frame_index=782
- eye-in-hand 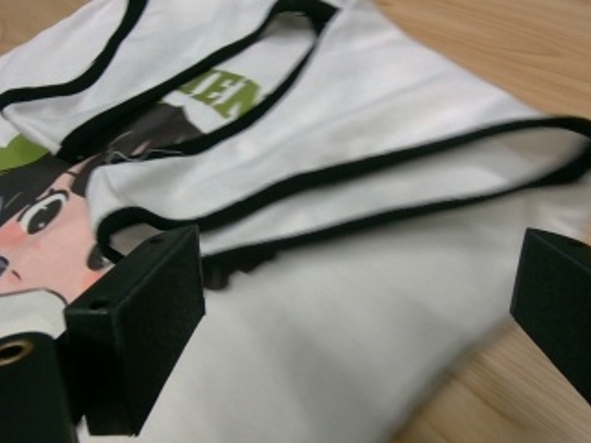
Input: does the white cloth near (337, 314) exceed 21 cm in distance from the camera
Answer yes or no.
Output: No
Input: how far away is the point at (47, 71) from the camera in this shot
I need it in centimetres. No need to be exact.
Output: 25 cm
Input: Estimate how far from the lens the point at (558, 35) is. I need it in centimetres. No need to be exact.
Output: 19 cm
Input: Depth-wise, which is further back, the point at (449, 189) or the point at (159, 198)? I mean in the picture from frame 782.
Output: The point at (159, 198)
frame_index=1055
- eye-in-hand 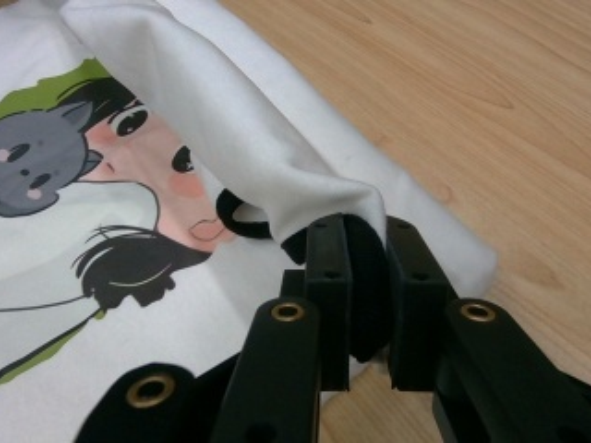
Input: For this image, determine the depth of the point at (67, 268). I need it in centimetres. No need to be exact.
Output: 17 cm
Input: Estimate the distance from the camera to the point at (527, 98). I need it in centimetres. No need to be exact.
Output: 19 cm
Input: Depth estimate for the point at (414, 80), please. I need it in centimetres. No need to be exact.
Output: 21 cm
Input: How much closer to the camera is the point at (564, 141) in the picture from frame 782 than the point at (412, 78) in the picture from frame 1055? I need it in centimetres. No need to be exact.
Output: 5 cm
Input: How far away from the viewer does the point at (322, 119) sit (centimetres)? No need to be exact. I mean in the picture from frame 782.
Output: 18 cm
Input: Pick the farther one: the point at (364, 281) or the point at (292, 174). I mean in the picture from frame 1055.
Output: The point at (292, 174)
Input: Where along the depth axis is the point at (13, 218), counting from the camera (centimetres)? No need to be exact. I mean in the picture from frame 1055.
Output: 18 cm
